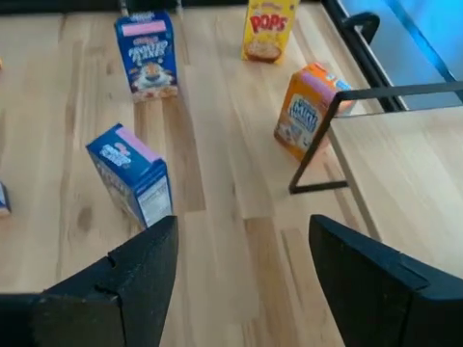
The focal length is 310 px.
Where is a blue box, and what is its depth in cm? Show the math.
Position in the image: (145, 30)
Edges: (122, 60), (174, 51)
Size in pixels = sqrt((174 - 122)^2 + (60 - 51)^2) = 53 px
Physical size ≈ 7.1 cm
Depth = focal length * physical size / size in pixels = 310 * 7.1 / 53 = 41.5 cm
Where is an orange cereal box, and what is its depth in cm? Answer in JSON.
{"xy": [315, 85], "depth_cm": 36.3}
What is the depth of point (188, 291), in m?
0.356
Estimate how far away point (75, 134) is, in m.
0.460
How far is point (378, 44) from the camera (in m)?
2.011
